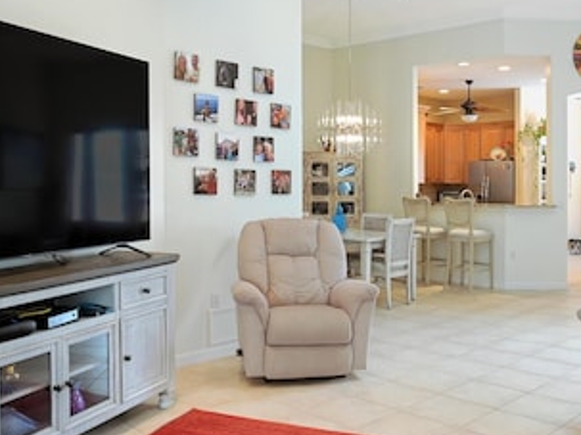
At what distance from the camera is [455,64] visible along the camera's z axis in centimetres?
796

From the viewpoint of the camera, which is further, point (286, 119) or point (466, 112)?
point (466, 112)

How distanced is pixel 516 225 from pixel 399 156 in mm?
1720

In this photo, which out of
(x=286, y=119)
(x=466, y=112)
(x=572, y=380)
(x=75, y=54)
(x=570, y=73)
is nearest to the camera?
(x=75, y=54)

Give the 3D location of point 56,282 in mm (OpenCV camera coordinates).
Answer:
(-1012, 281, 2923)

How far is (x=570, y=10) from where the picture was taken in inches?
277

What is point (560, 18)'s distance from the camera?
23.5ft

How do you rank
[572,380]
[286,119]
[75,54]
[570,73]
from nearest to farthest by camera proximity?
[75,54]
[572,380]
[286,119]
[570,73]

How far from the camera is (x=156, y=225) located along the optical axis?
4.27 meters

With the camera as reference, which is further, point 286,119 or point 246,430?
point 286,119

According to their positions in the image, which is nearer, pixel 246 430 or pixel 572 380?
pixel 246 430

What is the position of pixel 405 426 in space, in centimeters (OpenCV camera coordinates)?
(62, 110, 339)

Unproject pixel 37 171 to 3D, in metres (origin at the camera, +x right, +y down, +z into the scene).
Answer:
(-1.17, -0.22, 3.10)

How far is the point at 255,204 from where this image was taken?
4933 mm

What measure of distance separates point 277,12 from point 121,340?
2.86 m

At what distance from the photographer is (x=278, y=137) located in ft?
16.5

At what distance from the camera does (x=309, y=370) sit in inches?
159

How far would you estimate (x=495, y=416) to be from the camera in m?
3.48

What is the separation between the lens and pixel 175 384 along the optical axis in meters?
4.03

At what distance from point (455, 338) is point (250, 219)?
1953 mm

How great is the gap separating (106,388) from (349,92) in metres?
6.26

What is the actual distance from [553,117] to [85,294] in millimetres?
5948

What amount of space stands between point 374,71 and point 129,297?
5.95 meters
